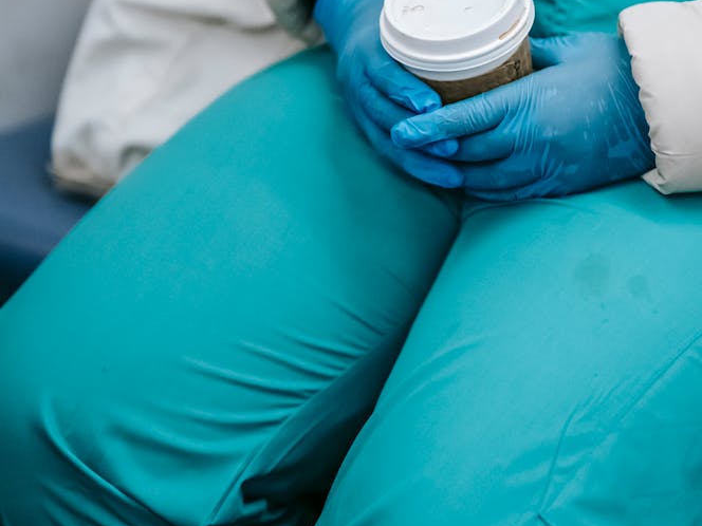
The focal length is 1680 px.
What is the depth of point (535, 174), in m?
1.041
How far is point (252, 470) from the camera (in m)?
1.003
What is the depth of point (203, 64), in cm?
135.9
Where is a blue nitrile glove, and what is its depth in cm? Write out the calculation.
Location: (548, 125)
Edge pixels: (395, 144), (639, 100)
Apparent span = √((639 - 395)² + (144 - 100)²) = 248 px
Real span ≈ 15.1 cm
Depth = focal length × real span / apparent span = 1680 × 15.1 / 248 = 102.3 cm
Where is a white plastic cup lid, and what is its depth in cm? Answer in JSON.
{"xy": [456, 16], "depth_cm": 100.6}
